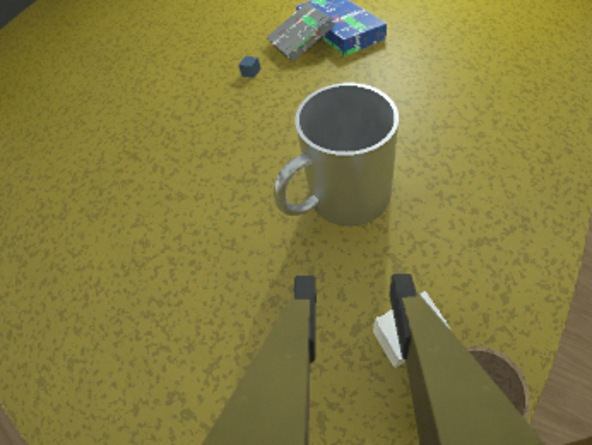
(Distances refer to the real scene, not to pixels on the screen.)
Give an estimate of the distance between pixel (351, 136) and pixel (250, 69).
20 cm
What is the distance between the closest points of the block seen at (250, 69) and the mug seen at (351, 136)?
18 cm
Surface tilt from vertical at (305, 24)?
67°
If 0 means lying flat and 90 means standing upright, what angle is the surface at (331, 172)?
90°
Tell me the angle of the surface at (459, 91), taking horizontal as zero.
0°
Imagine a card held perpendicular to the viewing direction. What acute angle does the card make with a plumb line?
58°
